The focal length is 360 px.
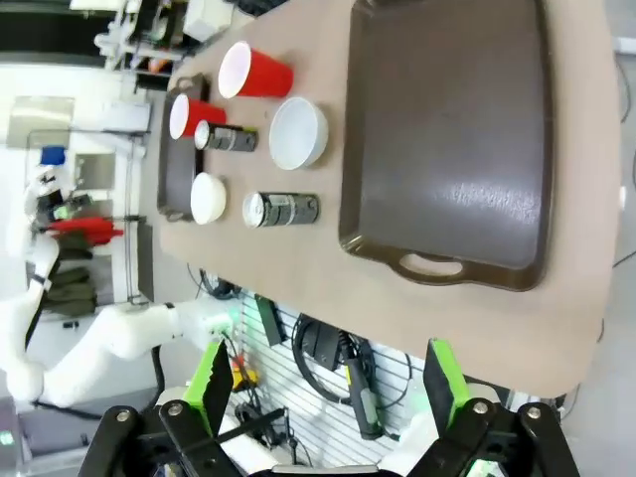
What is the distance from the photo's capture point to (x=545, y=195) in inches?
12.68

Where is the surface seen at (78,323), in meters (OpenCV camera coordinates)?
(-3.048, 0.981, 3.795)

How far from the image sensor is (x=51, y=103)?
3.176 meters

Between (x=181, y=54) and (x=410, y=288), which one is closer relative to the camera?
(x=410, y=288)

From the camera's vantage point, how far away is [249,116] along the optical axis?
27.95 inches

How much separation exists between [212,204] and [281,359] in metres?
0.445

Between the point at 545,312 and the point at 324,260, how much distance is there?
1.130ft

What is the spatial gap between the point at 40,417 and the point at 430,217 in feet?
15.747

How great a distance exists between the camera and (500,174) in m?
0.363

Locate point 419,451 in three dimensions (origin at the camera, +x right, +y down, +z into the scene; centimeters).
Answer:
(14.9, 30.2, 45.7)

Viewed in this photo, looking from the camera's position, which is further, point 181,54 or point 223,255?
point 181,54

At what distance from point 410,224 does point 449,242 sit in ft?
0.197

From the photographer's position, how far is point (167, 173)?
1042 mm

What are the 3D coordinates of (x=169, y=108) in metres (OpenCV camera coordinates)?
(-0.465, -0.427, 1.005)

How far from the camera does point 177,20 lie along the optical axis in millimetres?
2704

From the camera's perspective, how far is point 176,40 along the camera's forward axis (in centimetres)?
278.3

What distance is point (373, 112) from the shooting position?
1.582 feet

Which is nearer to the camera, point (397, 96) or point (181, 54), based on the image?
point (397, 96)

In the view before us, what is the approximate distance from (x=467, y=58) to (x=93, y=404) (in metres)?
4.988

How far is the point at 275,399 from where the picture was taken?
0.966 metres

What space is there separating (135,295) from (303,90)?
439.2 cm

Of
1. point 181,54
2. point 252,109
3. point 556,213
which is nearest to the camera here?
point 556,213

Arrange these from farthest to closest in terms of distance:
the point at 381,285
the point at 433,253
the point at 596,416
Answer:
the point at 596,416, the point at 381,285, the point at 433,253
